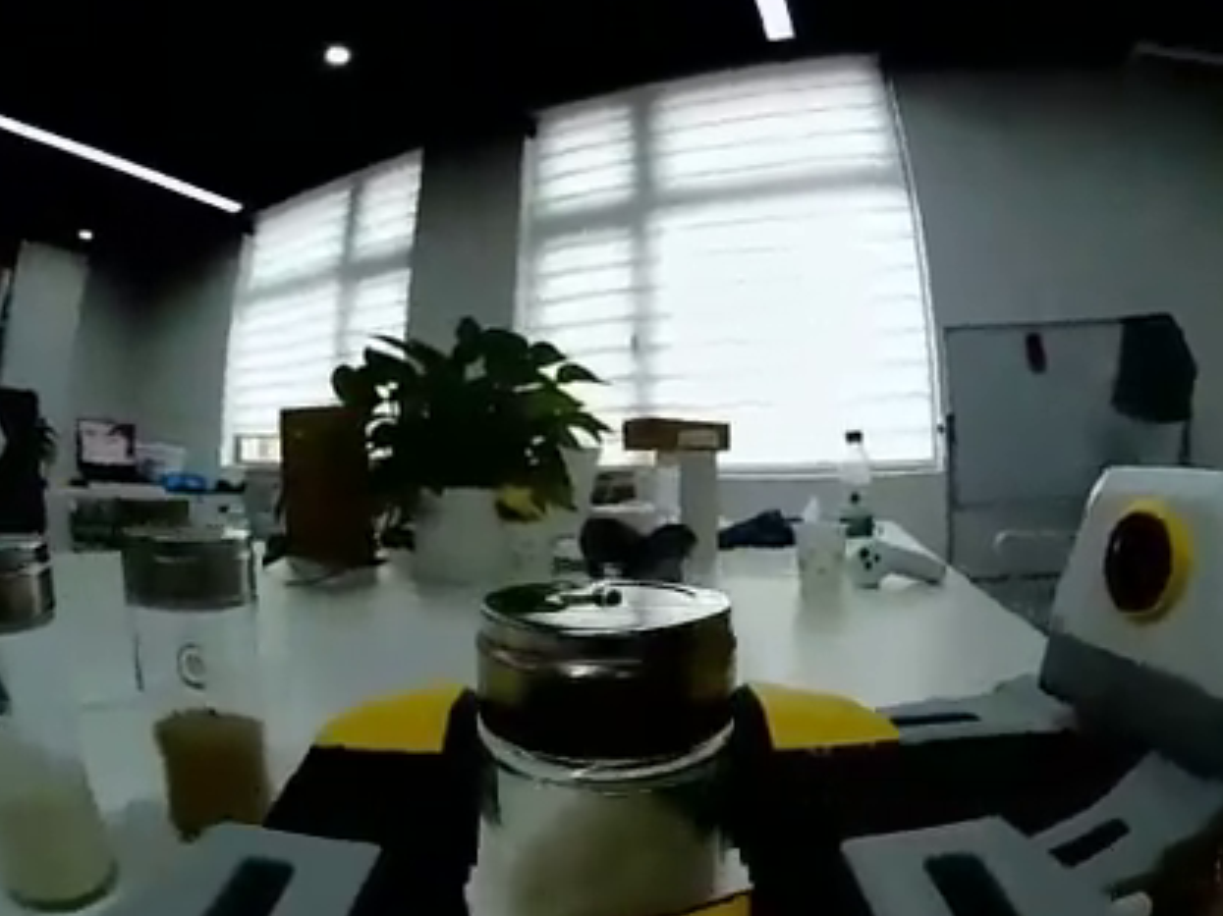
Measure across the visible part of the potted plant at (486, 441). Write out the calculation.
Actual size ≈ 30.5 cm
Opposite edges: (373, 482), (584, 407)
Size in the image = √((584 − 373)² + (482 − 407)²) = 224 px
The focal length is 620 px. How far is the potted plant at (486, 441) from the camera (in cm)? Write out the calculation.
Distance = focal length × actual size ÷ size in the image = 620 × 30.5 ÷ 224 = 84.4 cm
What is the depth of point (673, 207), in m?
2.50
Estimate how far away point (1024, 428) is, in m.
1.63
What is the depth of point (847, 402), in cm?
217.3
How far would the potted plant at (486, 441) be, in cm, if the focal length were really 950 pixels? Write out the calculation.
Distance = focal length × actual size ÷ size in the image = 950 × 30.5 ÷ 224 = 129.4 cm
